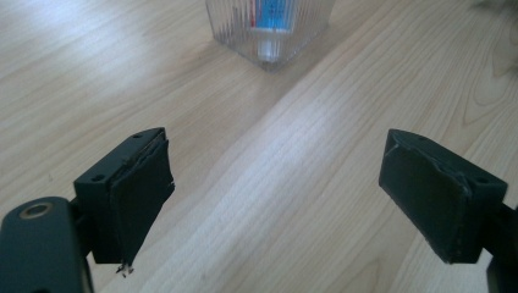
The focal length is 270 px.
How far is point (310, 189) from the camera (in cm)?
19.4
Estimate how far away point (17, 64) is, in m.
0.253
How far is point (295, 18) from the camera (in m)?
0.213
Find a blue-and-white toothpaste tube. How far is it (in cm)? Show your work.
Location: (273, 36)
Endpoints: (254, 31), (291, 31)
Size in pixels = 291 - 254 = 37 px
Physical size ≈ 3.0 cm
Depth = focal length × physical size / size in pixels = 270 × 3.0 / 37 = 21.9 cm
